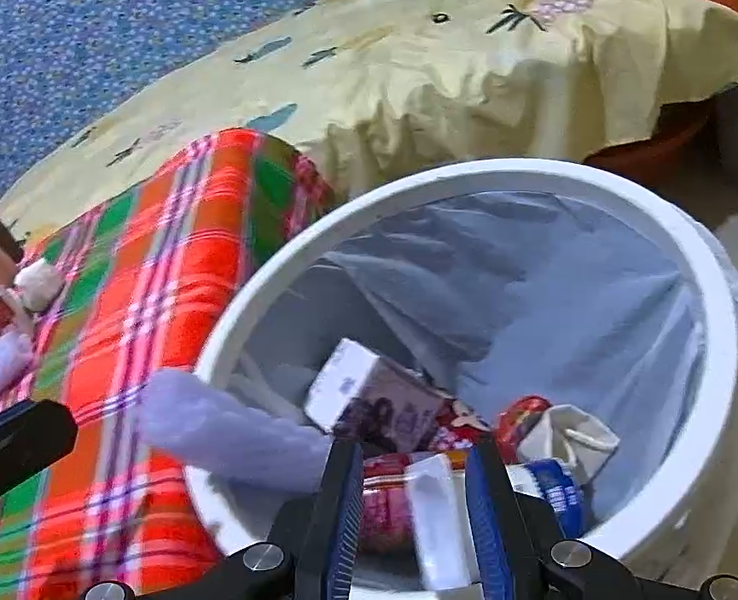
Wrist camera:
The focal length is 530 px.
Question: Identify whichever of the surface at (x=302, y=134) and the surface at (x=462, y=346) lies farther from the camera. Reply in plain English.
Answer: the surface at (x=302, y=134)

Question: Can you tell how far the surface at (x=223, y=21) is from the camera? In cm, please. Reply in plain English.
Answer: Maybe 132.5 cm.

Question: Check: the surface at (x=87, y=169) nearer than 49 cm to camera? (yes/no)
Answer: No

Question: How far is the surface at (x=524, y=329) from me, looking through this camera? In cm, please. Reply in plain English.
Answer: It's about 31.4 cm away.

